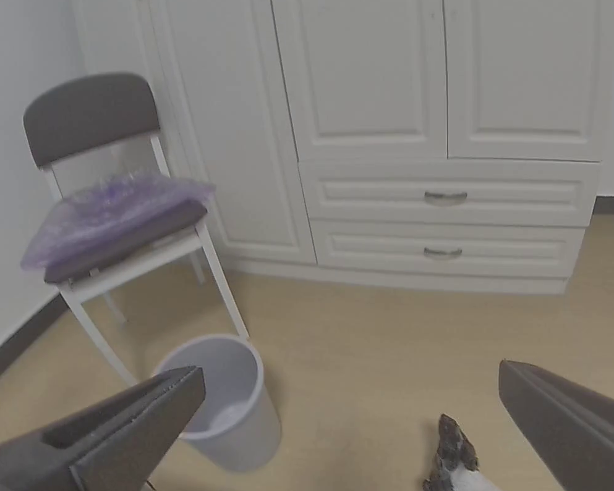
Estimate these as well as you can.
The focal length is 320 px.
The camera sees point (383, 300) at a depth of 38.8 in.
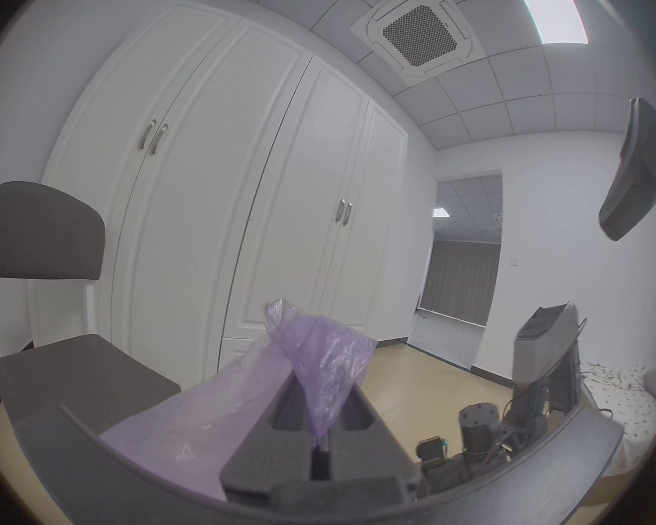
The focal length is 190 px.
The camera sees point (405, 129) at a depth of 77.5 in.
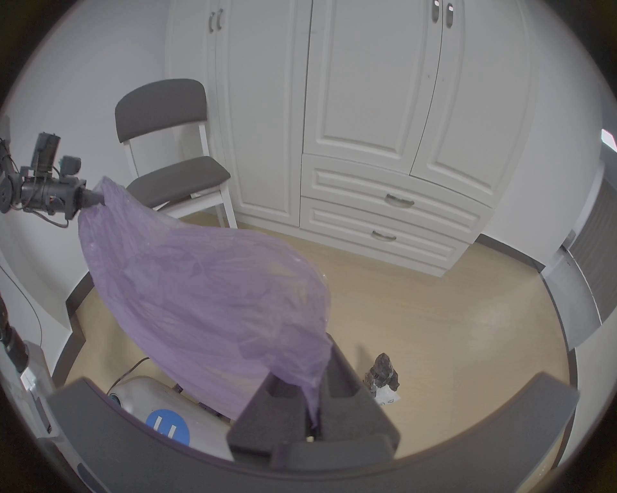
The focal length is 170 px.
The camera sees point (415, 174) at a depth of 19.3 in.
